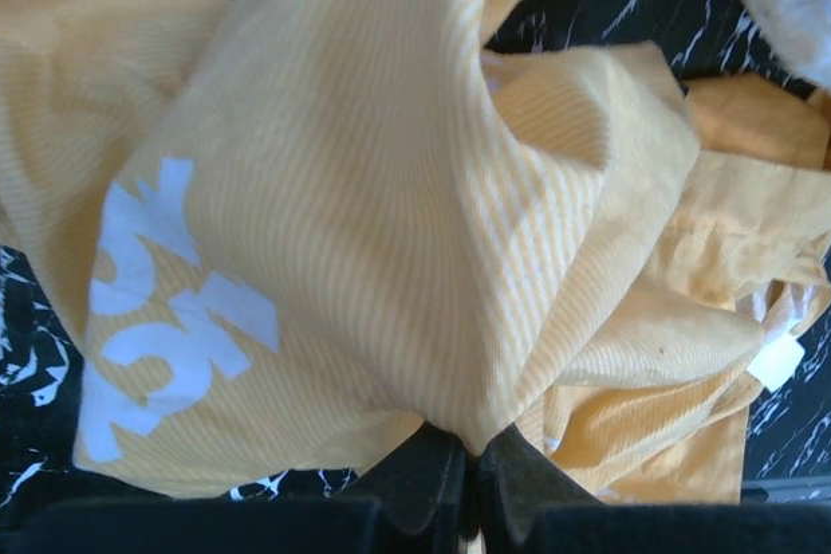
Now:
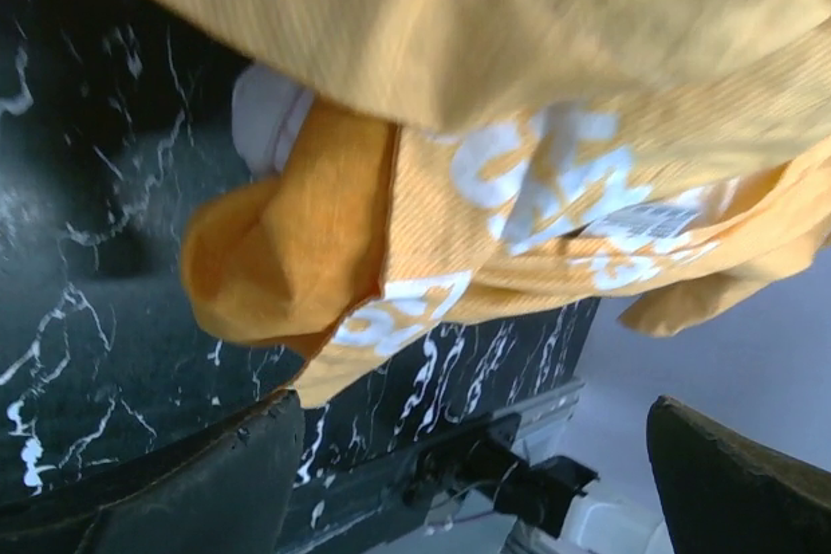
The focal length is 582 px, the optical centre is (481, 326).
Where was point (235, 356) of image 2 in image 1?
hidden
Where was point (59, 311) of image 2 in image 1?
hidden
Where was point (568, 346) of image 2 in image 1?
out of view
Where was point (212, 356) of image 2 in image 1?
hidden
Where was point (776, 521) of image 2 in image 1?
on the gripper
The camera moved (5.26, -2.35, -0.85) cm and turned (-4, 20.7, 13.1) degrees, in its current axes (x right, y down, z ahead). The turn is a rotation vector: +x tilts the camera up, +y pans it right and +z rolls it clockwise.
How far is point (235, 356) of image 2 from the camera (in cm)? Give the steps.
In image 1: hidden, so can't triangulate
Depth by eye ≈ 36.1 cm
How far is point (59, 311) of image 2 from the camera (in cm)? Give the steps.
In image 1: hidden, so can't triangulate
Depth by eye ≈ 26.8 cm
